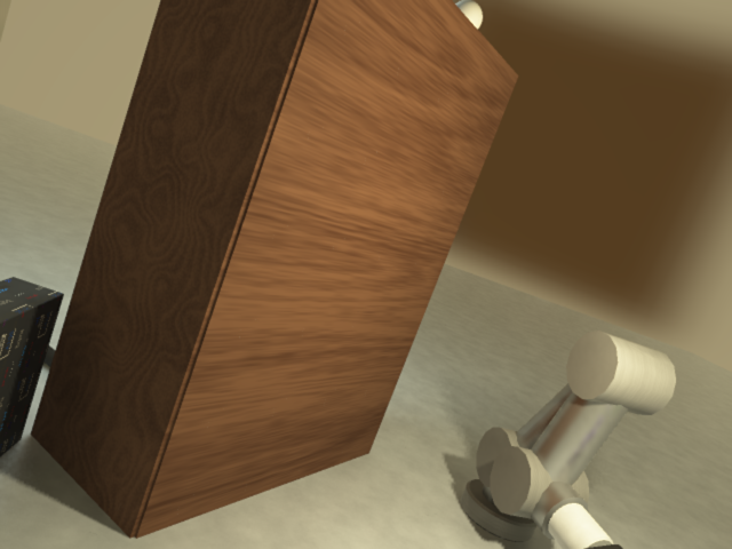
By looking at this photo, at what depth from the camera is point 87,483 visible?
0.705m

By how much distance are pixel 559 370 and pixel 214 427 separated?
212.8cm

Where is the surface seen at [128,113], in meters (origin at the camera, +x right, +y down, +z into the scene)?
(-0.285, -0.193, 0.710)

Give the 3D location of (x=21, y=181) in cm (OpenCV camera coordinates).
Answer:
(-132.9, -35.9, 227.6)

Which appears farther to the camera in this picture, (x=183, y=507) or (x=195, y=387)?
(x=183, y=507)

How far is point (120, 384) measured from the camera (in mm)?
684

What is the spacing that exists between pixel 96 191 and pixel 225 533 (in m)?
2.290

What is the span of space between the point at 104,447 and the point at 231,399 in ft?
0.513

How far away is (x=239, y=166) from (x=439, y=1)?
13.37 inches

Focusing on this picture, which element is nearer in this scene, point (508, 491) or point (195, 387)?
point (195, 387)

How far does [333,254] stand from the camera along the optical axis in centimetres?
75.5

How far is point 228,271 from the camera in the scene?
0.617 meters

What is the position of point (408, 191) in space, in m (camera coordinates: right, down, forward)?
(0.061, -0.119, 0.844)

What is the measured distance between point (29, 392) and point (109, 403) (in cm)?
11.9

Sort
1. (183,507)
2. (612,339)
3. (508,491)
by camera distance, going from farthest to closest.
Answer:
(508,491), (612,339), (183,507)

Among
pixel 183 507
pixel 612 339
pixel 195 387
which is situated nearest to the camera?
pixel 195 387

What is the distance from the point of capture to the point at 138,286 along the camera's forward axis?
0.679m

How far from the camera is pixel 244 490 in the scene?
799mm

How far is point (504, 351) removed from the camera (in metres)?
2.501

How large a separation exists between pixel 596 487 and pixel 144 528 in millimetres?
1042

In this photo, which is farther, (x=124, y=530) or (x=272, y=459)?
(x=272, y=459)

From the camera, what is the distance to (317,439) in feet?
2.982

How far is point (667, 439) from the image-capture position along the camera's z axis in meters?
2.033
